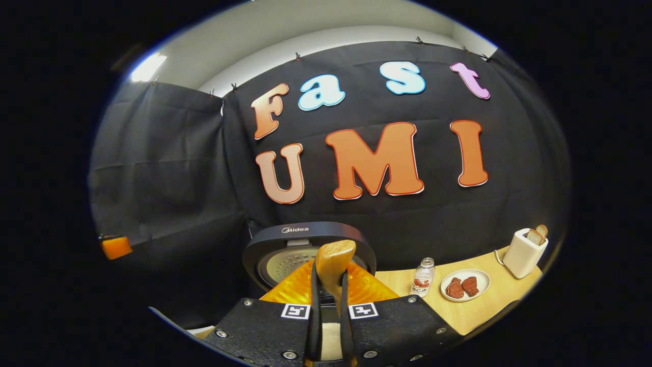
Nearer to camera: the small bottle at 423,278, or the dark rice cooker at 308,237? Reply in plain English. Out of the small bottle at 423,278 and the dark rice cooker at 308,237, closest to the camera is the dark rice cooker.
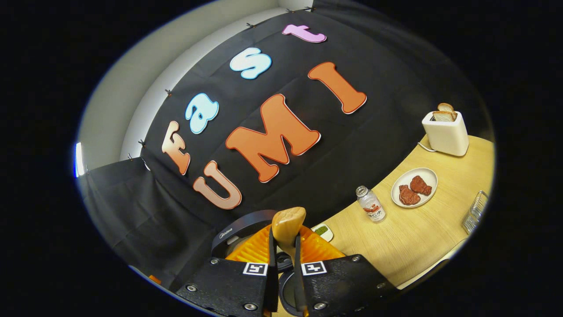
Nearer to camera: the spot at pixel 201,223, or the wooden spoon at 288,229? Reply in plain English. Out of the spot at pixel 201,223 and the wooden spoon at 288,229, closest to the camera is the wooden spoon at 288,229.
